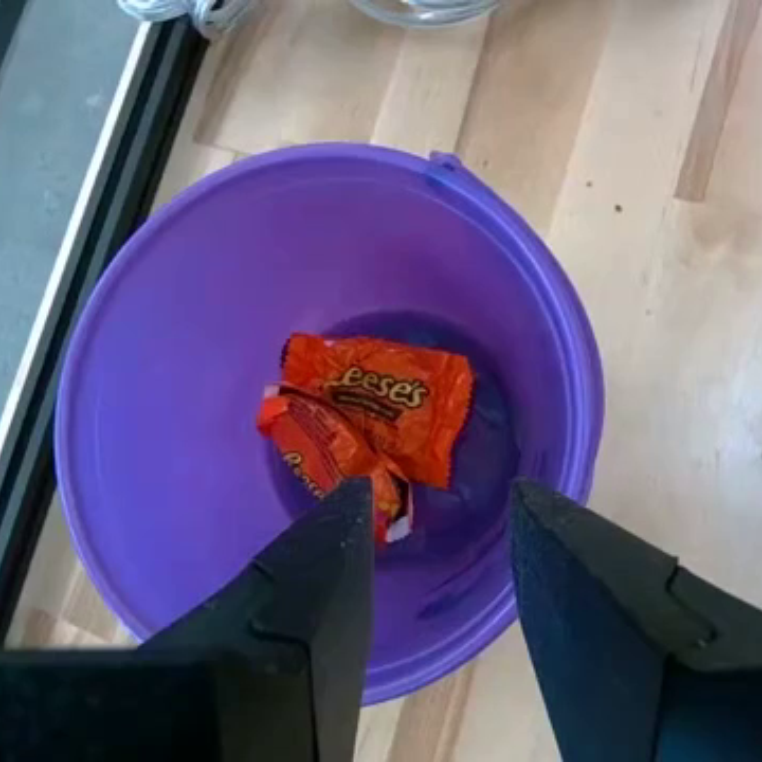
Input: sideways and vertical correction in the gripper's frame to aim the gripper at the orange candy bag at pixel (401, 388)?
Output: 0.3 centimeters left; 3.5 centimeters down
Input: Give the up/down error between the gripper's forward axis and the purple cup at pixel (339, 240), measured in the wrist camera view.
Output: 2.3 centimeters up
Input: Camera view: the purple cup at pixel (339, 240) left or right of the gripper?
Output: Left
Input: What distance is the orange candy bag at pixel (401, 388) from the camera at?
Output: 26.5 centimeters
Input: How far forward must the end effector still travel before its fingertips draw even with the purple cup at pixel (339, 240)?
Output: 13.6 centimeters
